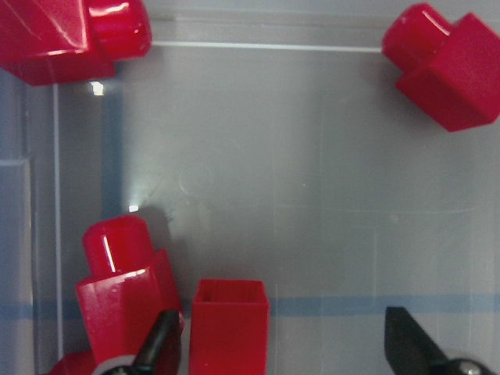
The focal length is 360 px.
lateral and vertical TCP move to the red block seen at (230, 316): left by 21 mm and up by 9 mm
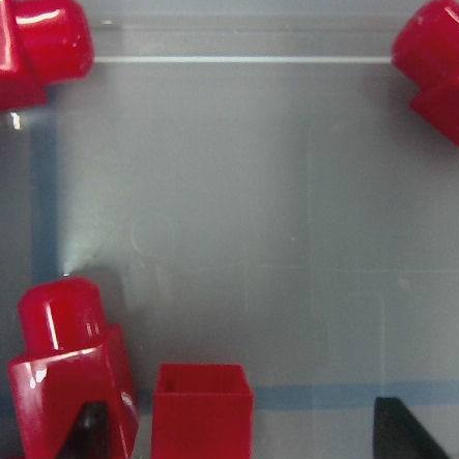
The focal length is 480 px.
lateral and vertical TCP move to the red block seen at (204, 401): left by 11 mm and up by 10 mm
